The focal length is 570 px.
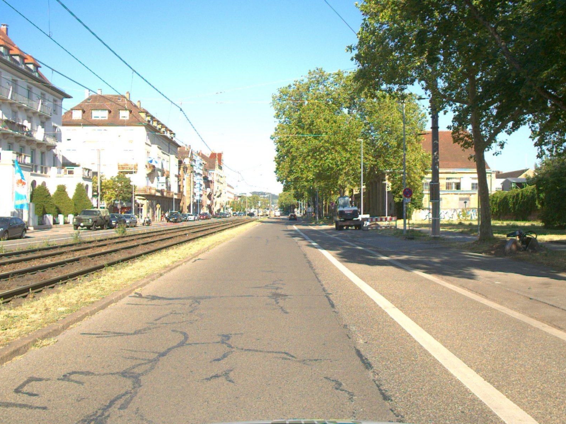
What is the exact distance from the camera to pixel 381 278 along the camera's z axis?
45.5ft

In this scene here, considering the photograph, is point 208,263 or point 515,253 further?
point 515,253

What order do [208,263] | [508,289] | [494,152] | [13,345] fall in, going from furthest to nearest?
[494,152] > [208,263] > [508,289] > [13,345]

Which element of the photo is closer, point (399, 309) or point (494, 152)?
point (399, 309)

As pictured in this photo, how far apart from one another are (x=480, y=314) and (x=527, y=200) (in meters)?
69.2

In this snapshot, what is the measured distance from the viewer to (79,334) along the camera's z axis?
22.9ft

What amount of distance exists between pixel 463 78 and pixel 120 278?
19379 mm

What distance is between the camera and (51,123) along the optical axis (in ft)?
233

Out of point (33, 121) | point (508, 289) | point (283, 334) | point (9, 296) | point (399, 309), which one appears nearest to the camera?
point (283, 334)

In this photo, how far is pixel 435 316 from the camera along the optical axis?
8766 mm

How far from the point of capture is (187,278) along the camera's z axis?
516 inches

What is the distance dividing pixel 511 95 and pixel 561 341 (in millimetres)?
12042

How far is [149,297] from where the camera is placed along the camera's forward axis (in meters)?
10.2

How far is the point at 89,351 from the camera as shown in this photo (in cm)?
624

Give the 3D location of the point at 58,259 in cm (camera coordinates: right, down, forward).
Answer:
(-759, 153, 1933)

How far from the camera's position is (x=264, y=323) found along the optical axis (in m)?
7.91

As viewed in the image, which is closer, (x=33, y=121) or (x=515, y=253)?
(x=515, y=253)

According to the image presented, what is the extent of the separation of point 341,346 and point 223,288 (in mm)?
5299

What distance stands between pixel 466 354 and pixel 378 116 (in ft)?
190

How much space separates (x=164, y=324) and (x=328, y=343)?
8.07 feet

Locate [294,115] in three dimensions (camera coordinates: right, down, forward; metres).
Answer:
(1.41, -10.86, 67.27)

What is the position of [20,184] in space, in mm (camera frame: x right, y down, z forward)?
(-22136, -2183, 48271)

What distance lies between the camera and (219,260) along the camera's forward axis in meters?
18.2
